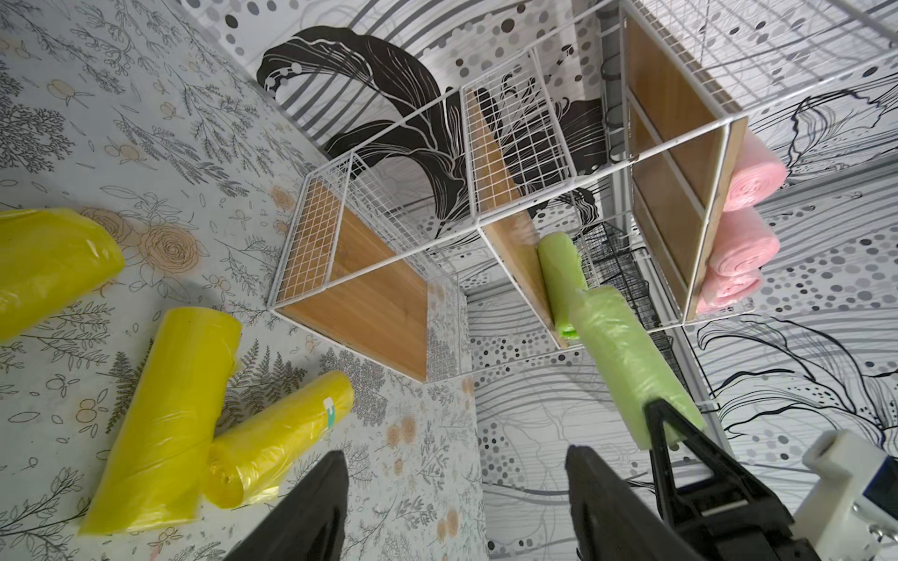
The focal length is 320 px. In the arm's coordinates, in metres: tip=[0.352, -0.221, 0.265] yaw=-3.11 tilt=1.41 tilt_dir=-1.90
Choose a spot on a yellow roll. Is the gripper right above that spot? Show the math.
Yellow roll: pixel (151, 484)
Spot straight below the gripper: (49, 513)
Error right in the image ≈ 0.020 m
Error up in the image ≈ 0.013 m
Image right, in the arm's axes = (cos(yaw), sin(yaw)) = (cos(-3.11), sin(-3.11)) = (-1.000, -0.032)
Image up, in the arm's axes = (-sin(yaw), cos(yaw)) = (0.032, -1.000)
Move = error right × image right + error up × image up = 0.020 × (-1.000, -0.032) + 0.013 × (0.032, -1.000) = (-0.020, -0.014) m
New position = tip + move = (0.352, -0.221) + (-0.020, -0.014) = (0.332, -0.235) m
Length of the move = √((-0.020)² + (-0.014)²) = 0.024 m
Lined up (within 0.02 m)? 0.024 ≥ 0.02, so no
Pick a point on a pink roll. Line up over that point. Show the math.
Pink roll: pixel (746, 242)
Spot straight below the gripper: (49, 513)
Error right in the image ≈ 0.186 m
Error up in the image ≈ 0.181 m
Image right, in the arm's axes = (cos(yaw), sin(yaw)) = (cos(-3.11), sin(-3.11)) = (-1.000, -0.032)
Image up, in the arm's axes = (-sin(yaw), cos(yaw)) = (0.032, -1.000)
Move = error right × image right + error up × image up = 0.186 × (-1.000, -0.032) + 0.181 × (0.032, -1.000) = (-0.180, -0.187) m
New position = tip + move = (0.352, -0.221) + (-0.180, -0.187) = (0.172, -0.408) m
Length of the move = √((-0.180)² + (-0.187)²) = 0.260 m
Already lined up (within 0.02 m)? 0.260 ≥ 0.02, so no
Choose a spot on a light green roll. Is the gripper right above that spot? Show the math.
Light green roll: pixel (559, 258)
Spot straight below the gripper: (49, 513)
Error right in the image ≈ 0.236 m
Error up in the image ≈ 0.272 m
Image right, in the arm's axes = (cos(yaw), sin(yaw)) = (cos(-3.11), sin(-3.11)) = (-1.000, -0.032)
Image up, in the arm's axes = (-sin(yaw), cos(yaw)) = (0.032, -1.000)
Move = error right × image right + error up × image up = 0.236 × (-1.000, -0.032) + 0.272 × (0.032, -1.000) = (-0.227, -0.280) m
New position = tip + move = (0.352, -0.221) + (-0.227, -0.280) = (0.125, -0.501) m
Length of the move = √((-0.227)² + (-0.280)²) = 0.360 m
Lined up (within 0.02 m)? 0.360 ≥ 0.02, so no
